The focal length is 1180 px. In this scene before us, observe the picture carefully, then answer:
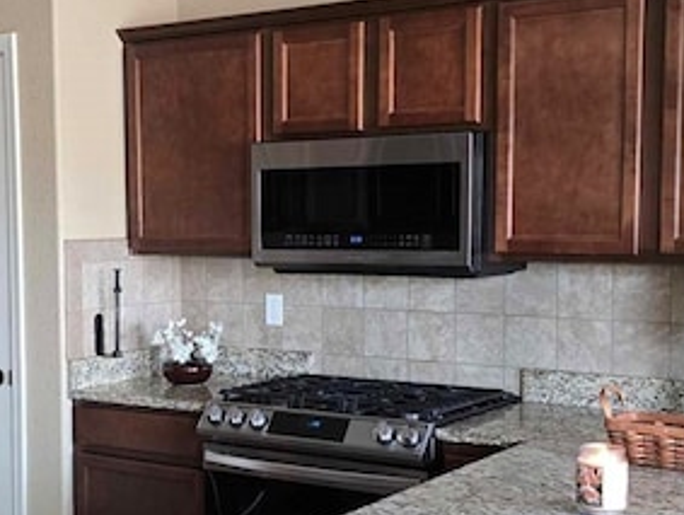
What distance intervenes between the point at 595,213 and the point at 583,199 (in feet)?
0.18

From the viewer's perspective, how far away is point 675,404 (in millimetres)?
3556

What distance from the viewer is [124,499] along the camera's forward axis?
3.90 meters

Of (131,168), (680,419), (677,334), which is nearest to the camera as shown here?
(680,419)

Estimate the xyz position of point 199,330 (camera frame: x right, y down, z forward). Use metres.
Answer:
(-0.54, 0.28, 4.47)

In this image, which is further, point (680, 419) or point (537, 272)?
point (537, 272)

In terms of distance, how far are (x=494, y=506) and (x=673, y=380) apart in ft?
4.33

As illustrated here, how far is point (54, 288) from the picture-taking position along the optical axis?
3972mm

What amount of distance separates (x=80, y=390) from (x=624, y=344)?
1.79 meters

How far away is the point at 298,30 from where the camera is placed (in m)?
3.86

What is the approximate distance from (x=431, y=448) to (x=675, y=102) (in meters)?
1.12

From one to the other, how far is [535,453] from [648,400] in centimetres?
71

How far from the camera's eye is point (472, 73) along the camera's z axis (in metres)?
3.56

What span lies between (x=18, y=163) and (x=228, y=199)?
0.74 metres

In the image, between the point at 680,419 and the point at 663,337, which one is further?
the point at 663,337

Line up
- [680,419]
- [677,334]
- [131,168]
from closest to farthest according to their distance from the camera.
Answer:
[680,419], [677,334], [131,168]

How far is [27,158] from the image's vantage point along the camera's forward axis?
4017 millimetres

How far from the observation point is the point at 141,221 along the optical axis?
4.22 meters

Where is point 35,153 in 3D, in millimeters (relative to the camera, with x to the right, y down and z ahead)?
(-1050, -358, 3998)

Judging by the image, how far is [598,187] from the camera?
133 inches

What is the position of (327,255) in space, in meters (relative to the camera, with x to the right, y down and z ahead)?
(-0.05, -0.01, 3.77)

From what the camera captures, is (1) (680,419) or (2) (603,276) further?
(2) (603,276)

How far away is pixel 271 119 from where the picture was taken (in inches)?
155
